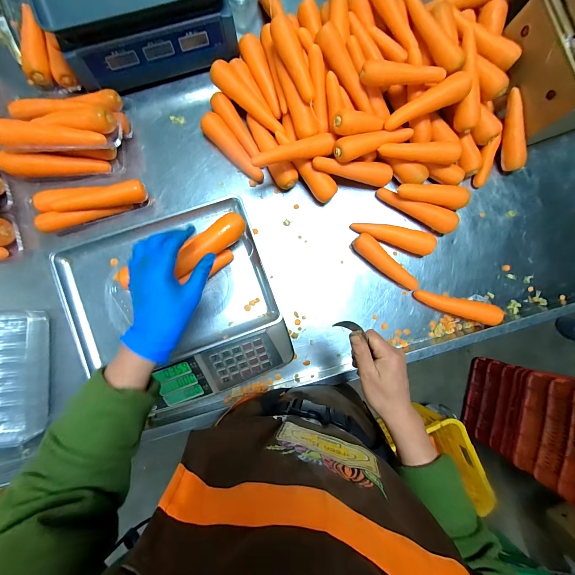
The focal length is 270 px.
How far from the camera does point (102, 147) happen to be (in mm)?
529

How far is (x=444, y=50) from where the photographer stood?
544mm

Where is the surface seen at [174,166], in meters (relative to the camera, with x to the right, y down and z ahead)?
(-0.250, -0.269, 0.602)

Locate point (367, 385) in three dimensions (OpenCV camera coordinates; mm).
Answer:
(108, 133, 368)

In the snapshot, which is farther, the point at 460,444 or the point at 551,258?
the point at 460,444

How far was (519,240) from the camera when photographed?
65.8 cm

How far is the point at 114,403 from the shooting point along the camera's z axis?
0.289 metres

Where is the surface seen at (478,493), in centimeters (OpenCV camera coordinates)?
(80.5, 86.8, 114.3)

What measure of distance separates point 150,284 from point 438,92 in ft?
2.131

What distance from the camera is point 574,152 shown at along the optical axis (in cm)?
69.6

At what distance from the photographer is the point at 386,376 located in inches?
14.09

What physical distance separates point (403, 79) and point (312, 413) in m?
0.642

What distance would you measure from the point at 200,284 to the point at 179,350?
0.177 meters

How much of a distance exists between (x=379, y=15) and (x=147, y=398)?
84.3 centimetres

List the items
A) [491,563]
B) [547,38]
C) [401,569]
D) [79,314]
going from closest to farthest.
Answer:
1. [401,569]
2. [491,563]
3. [79,314]
4. [547,38]

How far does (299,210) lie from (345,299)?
0.230m

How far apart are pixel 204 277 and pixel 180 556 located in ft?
0.869

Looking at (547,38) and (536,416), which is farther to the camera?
(536,416)

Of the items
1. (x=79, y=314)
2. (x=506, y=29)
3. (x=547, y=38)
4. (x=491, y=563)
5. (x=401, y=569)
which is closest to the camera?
(x=401, y=569)

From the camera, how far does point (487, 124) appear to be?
0.591 m

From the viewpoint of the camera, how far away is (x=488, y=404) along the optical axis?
1.289 meters

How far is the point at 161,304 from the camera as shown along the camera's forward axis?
32.3cm

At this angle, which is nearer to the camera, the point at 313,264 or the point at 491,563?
the point at 491,563
